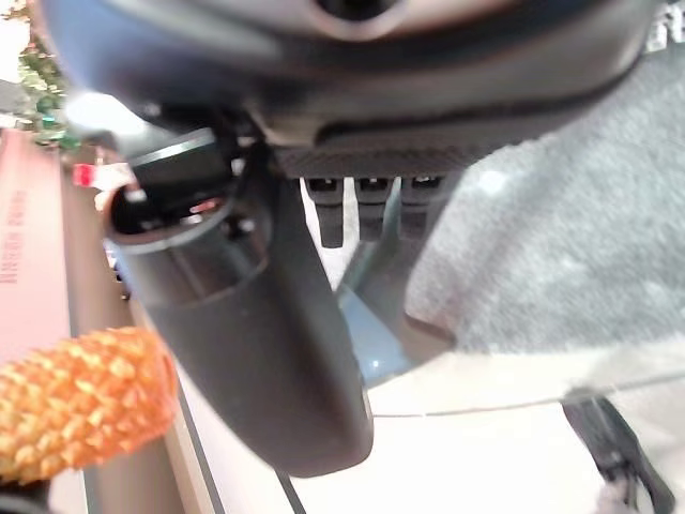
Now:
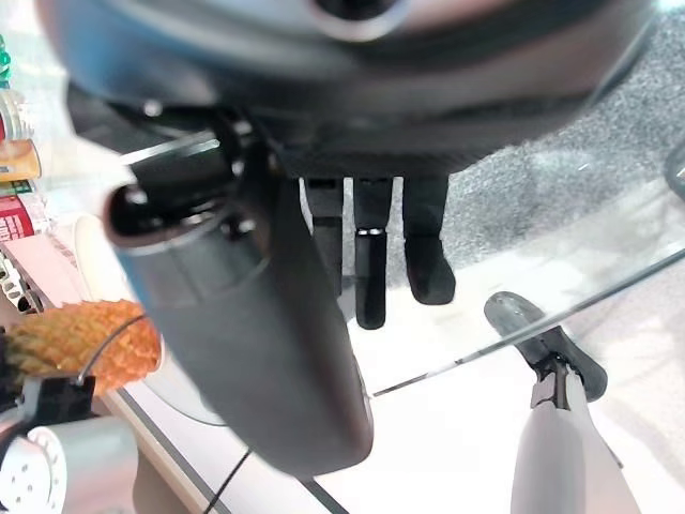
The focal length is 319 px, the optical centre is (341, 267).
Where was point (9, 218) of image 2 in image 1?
hidden
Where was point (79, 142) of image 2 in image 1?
hidden
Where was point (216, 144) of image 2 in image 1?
moved
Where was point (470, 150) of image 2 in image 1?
on the gripper
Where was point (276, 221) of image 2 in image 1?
on the gripper
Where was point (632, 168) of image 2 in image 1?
out of view
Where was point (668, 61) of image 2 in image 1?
out of view
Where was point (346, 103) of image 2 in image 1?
on the gripper
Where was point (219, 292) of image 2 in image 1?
on the gripper
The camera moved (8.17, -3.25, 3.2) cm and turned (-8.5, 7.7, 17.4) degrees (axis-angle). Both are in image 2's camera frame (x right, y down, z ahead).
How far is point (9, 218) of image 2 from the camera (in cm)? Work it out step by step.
Match in image 1: hidden, so can't triangulate
Estimated depth ≈ 40.5 cm
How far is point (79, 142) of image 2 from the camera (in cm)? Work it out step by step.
Match in image 1: hidden, so can't triangulate
Estimated depth ≈ 40.5 cm
